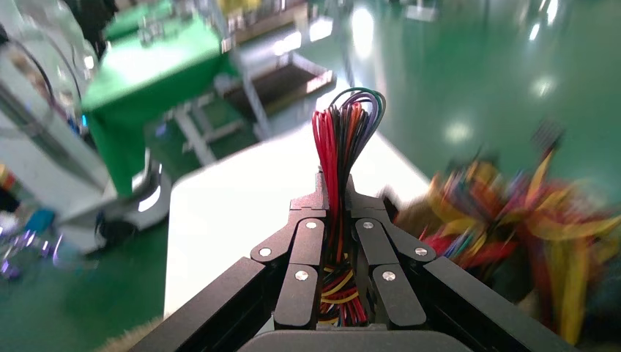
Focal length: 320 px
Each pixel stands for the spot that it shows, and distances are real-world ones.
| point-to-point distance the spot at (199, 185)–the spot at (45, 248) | 1.86 metres. |
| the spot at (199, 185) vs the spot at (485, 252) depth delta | 0.69 metres. |
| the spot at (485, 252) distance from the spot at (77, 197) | 2.01 metres. |
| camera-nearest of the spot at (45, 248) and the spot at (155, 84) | The spot at (155, 84). |
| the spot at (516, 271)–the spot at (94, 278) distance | 2.07 metres. |
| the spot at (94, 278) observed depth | 1.73 metres. |
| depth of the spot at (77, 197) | 1.68 metres. |
